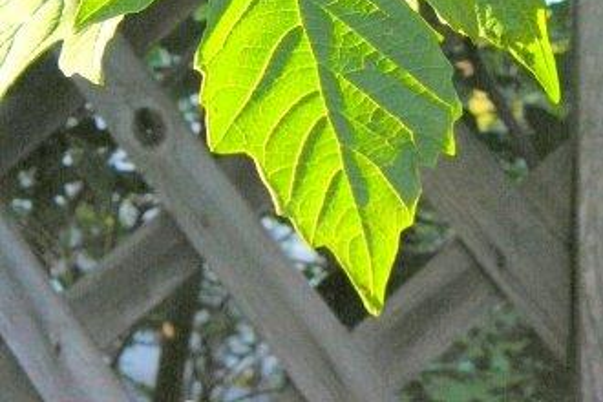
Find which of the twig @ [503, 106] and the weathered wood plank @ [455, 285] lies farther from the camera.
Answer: The twig is further.
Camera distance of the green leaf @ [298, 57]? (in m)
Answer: Its depth is about 0.677m.
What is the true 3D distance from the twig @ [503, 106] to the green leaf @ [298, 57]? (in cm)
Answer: approx 55.9cm
